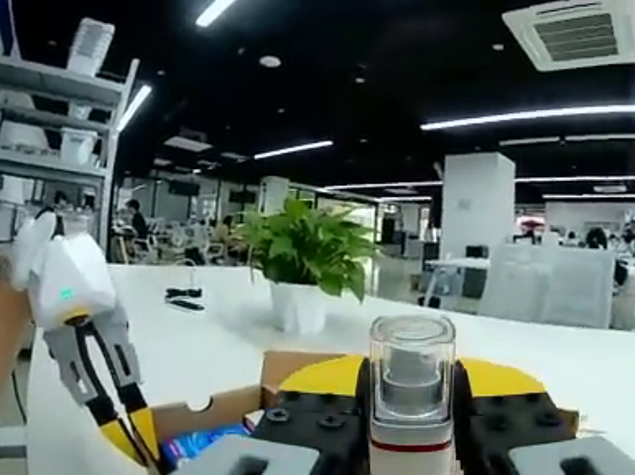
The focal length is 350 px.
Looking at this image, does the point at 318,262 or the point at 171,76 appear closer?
the point at 318,262

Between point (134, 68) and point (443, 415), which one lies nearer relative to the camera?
point (443, 415)

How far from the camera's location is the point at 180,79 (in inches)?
145.45

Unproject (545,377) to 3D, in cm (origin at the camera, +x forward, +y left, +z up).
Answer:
(50.5, -40.1, -27.6)

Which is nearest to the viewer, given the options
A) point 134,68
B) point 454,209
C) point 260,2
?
point 134,68

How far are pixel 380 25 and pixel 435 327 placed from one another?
287.1 cm

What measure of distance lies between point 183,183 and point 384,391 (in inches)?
228.48

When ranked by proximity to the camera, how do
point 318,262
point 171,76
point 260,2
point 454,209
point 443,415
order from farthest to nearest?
point 454,209
point 171,76
point 260,2
point 318,262
point 443,415

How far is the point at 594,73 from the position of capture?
2.050 metres

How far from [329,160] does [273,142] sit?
87.3 cm

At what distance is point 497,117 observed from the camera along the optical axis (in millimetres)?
3422

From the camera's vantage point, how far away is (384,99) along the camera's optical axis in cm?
364.0

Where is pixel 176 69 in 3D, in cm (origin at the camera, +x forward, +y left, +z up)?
(346.3, 173.9, 183.9)

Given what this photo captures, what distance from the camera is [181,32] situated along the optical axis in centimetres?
273.4

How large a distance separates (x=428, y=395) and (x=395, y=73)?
344.5 cm

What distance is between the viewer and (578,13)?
135.0 centimetres

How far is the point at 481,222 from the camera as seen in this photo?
13.842ft

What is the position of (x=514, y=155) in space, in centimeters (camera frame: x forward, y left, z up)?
(423.9, -275.1, 115.1)

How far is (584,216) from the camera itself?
3.687 meters

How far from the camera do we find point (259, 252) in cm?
84.6

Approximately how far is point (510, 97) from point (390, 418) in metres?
3.746

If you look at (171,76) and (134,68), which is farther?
(171,76)

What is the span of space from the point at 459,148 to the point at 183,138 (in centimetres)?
419.9
